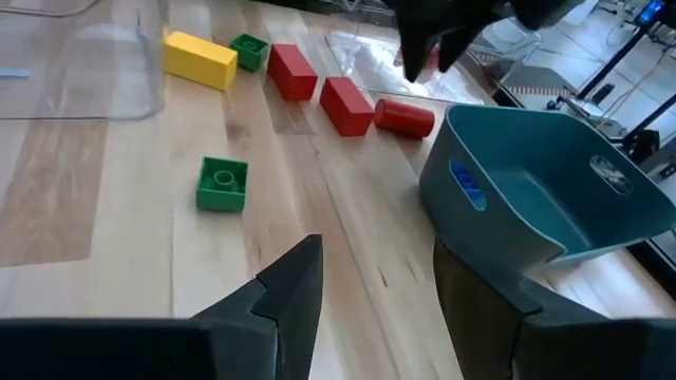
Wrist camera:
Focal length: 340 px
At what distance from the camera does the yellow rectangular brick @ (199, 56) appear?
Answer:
314 millimetres
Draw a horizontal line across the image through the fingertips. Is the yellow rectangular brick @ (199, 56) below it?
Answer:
no
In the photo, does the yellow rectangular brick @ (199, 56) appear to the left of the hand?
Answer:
yes
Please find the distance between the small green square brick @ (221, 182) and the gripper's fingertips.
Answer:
172 millimetres
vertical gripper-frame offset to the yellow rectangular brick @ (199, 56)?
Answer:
up: 63 millimetres
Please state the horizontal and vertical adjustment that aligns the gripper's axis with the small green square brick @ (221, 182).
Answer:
left: 99 millimetres; down: 24 millimetres
